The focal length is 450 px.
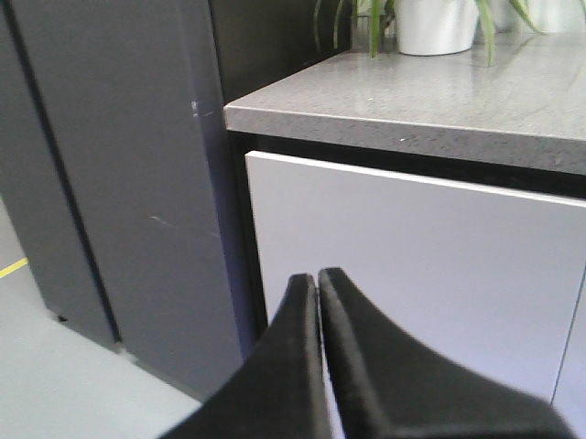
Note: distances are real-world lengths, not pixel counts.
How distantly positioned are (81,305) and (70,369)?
0.611 ft

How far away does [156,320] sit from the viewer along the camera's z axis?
112.2cm

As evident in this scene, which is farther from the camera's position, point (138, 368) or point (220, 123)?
point (138, 368)

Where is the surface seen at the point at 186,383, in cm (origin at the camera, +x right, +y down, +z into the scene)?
(-25.0, 48.1, 117.5)

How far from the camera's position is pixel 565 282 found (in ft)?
1.663

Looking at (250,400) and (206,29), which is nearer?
(250,400)

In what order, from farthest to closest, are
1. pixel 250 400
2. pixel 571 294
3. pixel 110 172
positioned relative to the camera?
pixel 110 172 > pixel 571 294 > pixel 250 400

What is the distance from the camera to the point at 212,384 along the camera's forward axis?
1.099 meters

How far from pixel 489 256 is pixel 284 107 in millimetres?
333

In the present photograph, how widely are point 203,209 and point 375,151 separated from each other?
0.372m

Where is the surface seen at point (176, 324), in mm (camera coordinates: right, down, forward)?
(-253, 300, 1075)

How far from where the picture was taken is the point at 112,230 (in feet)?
3.464

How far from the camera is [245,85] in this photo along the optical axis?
823 millimetres

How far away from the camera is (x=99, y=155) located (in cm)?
95.6

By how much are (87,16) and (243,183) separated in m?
0.395

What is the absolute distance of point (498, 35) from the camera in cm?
97.6

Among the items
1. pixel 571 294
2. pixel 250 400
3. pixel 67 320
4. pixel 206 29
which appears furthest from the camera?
pixel 67 320

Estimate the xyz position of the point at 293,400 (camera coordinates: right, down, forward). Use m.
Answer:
(0.001, 0.027, 0.061)

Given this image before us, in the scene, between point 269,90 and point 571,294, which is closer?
point 571,294

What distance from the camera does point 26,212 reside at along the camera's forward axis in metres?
1.281

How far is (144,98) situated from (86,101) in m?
0.180

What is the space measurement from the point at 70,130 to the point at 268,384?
3.379 ft

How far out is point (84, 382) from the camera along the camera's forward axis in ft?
4.222
